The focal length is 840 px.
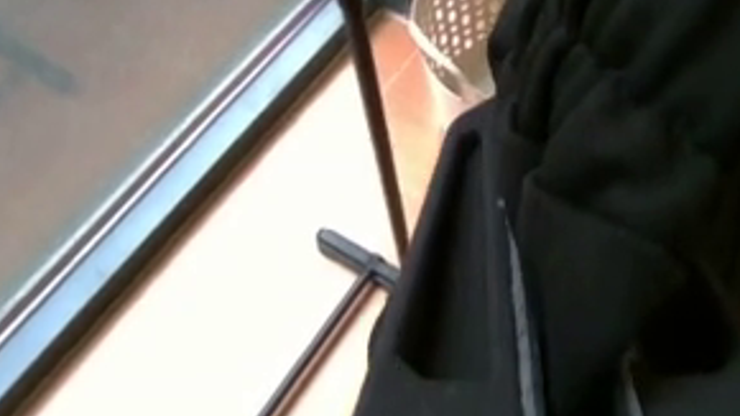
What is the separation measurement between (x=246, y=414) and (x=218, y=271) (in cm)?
25.8

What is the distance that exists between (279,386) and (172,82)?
21.88 inches

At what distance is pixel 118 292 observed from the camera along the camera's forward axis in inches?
57.14

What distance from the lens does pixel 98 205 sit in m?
1.470

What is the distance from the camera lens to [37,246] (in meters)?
1.402

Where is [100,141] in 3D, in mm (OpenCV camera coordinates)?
(-431, -110, 1422)

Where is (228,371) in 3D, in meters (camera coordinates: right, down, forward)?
(-0.219, 0.259, 1.385)

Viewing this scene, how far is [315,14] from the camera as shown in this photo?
1.685 m

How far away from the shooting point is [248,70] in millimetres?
1615

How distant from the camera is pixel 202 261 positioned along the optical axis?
1.491m

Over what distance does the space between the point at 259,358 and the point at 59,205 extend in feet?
1.317

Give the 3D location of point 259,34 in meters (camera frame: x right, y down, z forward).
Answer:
(-0.207, -0.334, 1.634)

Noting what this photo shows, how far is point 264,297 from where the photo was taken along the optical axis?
144.7cm

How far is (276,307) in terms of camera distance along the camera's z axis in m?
1.433

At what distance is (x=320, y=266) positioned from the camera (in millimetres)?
1465
